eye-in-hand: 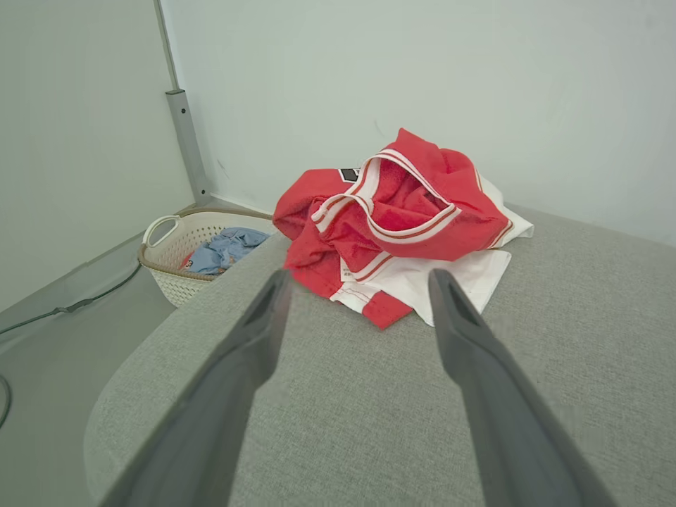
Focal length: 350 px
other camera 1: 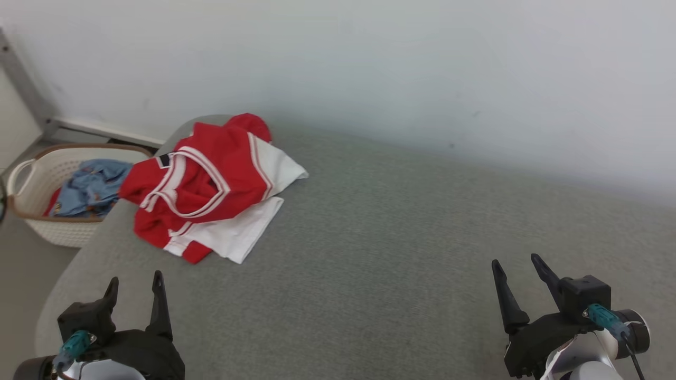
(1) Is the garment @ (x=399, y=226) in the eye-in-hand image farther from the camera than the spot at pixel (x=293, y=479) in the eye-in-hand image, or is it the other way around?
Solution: the garment @ (x=399, y=226) in the eye-in-hand image
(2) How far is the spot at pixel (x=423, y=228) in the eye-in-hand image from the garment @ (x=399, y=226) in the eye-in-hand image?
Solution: 0.9 inches
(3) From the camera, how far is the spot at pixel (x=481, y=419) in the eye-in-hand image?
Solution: 2.7 inches
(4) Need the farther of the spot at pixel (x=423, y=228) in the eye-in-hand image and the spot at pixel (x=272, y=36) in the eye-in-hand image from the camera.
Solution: the spot at pixel (x=272, y=36) in the eye-in-hand image
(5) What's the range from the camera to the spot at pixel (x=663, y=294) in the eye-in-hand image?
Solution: 11.9 inches
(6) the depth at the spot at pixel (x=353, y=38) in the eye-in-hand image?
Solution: 23.8 inches
